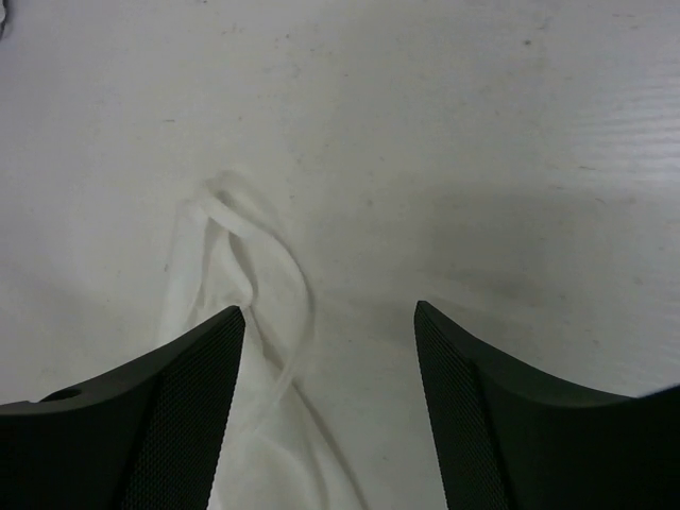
dist point (x=581, y=272) to point (x=218, y=487) in mm?
Answer: I get 235 millimeters.
Can you tell how far point (x=578, y=360) is from the camera in mm?
Answer: Its depth is about 135 millimeters.
Quick check: how far is point (x=630, y=305) from point (x=23, y=187) in mm?
Answer: Around 433 millimeters, point to point.
In this picture, how far from the camera is point (x=23, y=187) in mm?
Answer: It's 354 millimeters away.
how far between point (x=43, y=261) and point (x=578, y=360)
Report lengths in mm.
Answer: Around 396 millimeters, point to point.
